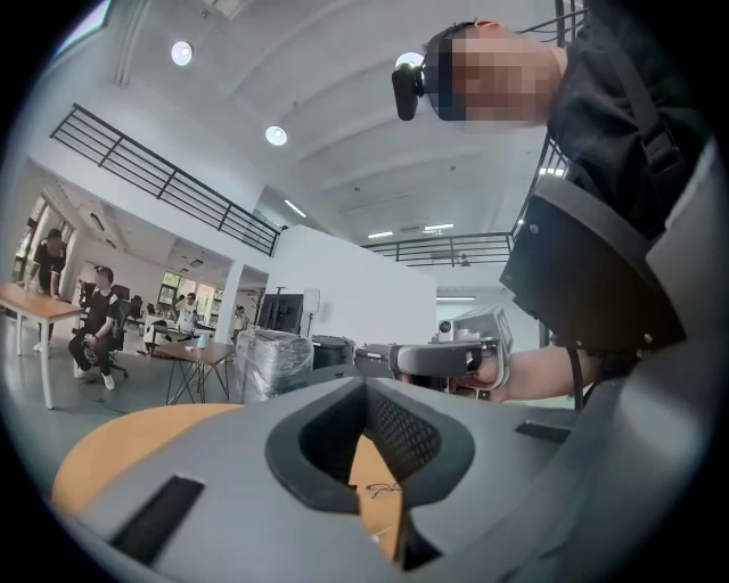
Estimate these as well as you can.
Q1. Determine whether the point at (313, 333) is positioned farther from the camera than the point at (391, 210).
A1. Nope.

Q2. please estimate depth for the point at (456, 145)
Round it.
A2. 4.2 m.

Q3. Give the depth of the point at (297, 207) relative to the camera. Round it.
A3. 6.9 m.

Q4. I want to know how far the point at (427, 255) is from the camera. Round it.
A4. 5.4 m.

